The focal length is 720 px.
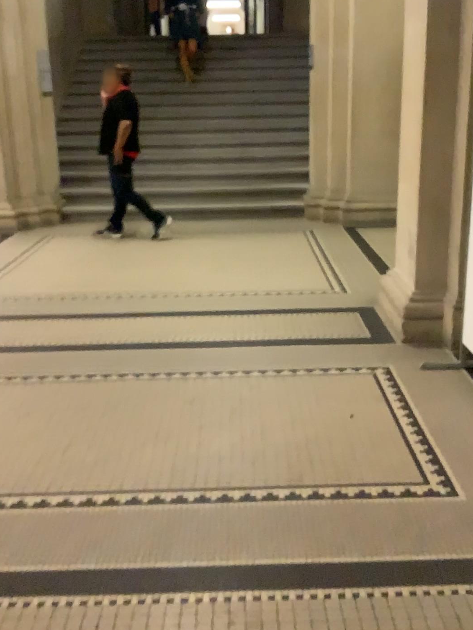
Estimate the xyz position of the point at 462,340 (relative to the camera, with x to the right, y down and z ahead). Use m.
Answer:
(1.17, 0.13, 3.71)

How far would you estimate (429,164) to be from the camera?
385cm

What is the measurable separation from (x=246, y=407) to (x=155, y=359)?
78 cm

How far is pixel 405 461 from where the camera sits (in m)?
2.78

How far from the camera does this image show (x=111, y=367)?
382 centimetres

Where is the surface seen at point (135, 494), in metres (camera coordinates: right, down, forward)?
(-0.36, 0.64, 2.60)

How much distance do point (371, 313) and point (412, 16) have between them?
1760 millimetres

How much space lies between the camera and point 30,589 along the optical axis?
7.09ft

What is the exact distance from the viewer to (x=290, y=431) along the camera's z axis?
3.07 meters

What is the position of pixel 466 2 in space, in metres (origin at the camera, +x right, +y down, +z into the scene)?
(1.12, -1.52, 3.41)

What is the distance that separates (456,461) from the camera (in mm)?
2761

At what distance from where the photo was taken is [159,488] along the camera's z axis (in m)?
2.64

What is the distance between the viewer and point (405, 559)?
2229 millimetres

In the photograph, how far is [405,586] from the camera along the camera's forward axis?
2115 mm

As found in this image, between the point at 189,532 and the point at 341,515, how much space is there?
508 millimetres

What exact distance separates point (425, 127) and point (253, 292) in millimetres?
1670

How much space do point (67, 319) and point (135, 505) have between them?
219cm

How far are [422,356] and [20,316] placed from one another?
2.47 m
